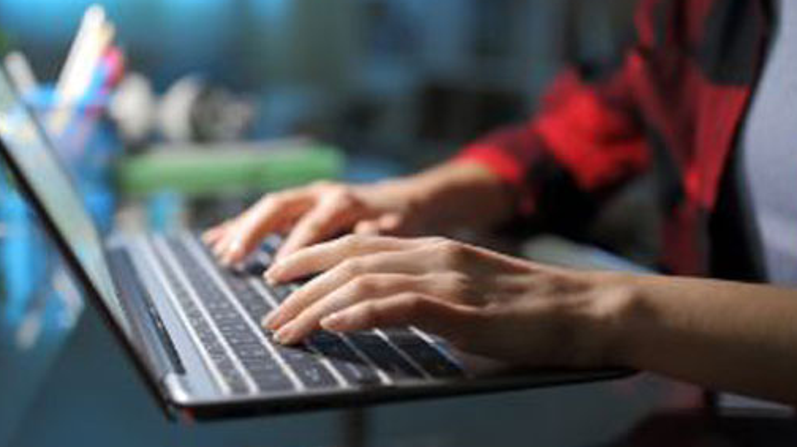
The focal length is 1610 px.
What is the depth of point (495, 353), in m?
0.635
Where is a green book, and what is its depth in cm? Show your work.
Position in the image: (226, 168)
Endpoints: (114, 174), (343, 161)
Size in pixels = sqrt((343 - 114)^2 + (174 - 161)^2) = 229 px
Physical size: about 17.9 cm
Depth = focal length * physical size / size in pixels = 1610 * 17.9 / 229 = 125.8 cm
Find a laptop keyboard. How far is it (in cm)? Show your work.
Position in the image: (253, 348)
Endpoints: (155, 256), (459, 376)
Size in pixels = sqrt((459 - 155)^2 + (376 - 256)^2) = 327 px
Physical size: about 13.3 cm
Depth = focal length * physical size / size in pixels = 1610 * 13.3 / 327 = 65.5 cm
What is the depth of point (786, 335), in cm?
63.5
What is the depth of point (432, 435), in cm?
64.5
